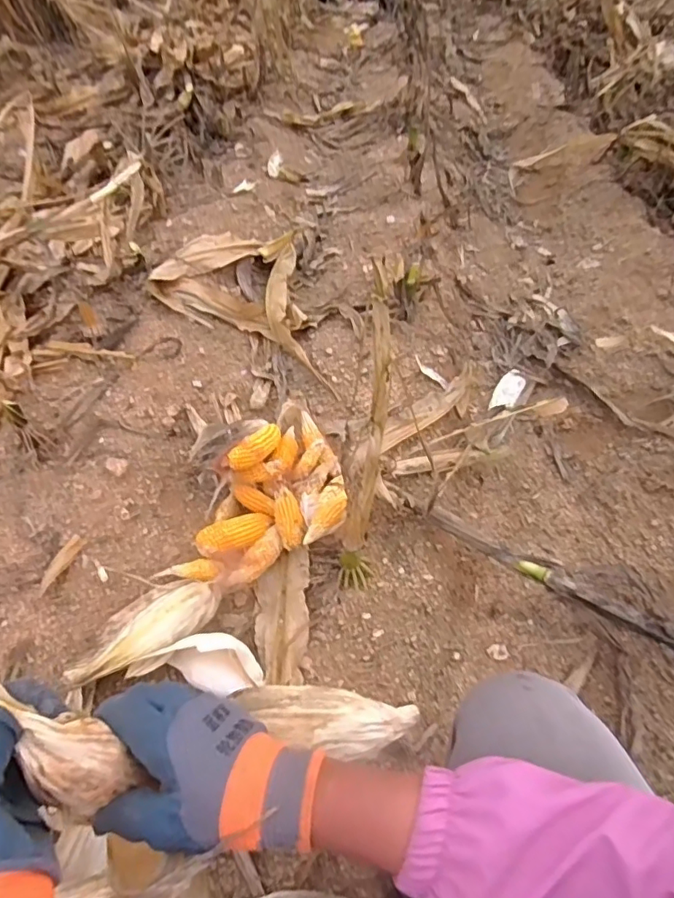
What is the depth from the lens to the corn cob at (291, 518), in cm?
91.5
